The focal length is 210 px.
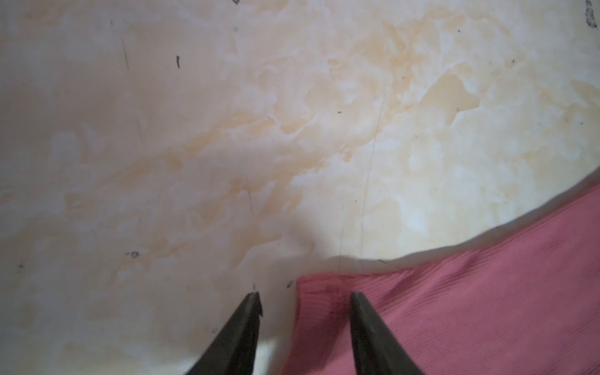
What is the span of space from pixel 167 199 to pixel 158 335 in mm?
61

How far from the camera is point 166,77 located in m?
0.113

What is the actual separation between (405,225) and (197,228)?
4.52 inches

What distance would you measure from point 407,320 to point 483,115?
0.430 feet

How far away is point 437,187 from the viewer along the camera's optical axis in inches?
5.06

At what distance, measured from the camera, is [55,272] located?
0.318 feet

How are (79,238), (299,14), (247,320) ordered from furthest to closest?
(299,14)
(79,238)
(247,320)

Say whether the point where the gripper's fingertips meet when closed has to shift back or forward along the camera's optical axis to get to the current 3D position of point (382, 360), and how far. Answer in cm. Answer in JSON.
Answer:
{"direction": "back", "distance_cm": 3.4}

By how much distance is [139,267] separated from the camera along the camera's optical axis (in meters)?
0.102

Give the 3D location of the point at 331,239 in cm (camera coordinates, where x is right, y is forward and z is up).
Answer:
(1.6, 11.6, -2.8)

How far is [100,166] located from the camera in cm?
10.4

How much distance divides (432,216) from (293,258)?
86mm

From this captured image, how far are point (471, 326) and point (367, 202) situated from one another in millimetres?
91

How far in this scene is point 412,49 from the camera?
136 millimetres

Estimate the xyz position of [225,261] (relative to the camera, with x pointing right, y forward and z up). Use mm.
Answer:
(-40, 108, -36)

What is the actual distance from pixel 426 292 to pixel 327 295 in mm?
59

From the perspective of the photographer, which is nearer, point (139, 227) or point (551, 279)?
point (139, 227)

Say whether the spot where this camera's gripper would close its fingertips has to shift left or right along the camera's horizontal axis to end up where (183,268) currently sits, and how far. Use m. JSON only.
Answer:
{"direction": "left", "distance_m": 0.059}

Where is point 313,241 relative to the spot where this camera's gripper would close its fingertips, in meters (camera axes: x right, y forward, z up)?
(0.006, 0.021, 0.022)

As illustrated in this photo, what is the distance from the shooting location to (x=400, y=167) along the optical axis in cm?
12.6

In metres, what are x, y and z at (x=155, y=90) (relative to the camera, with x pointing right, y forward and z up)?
(-0.079, 0.111, 0.047)

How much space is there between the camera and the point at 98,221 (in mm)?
102

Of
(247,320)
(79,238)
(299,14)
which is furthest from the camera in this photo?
(299,14)

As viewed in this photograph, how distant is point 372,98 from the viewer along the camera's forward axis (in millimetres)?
128

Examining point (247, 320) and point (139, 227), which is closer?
point (247, 320)

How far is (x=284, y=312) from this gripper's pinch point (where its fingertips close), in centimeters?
2.1

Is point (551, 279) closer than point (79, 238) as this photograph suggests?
No
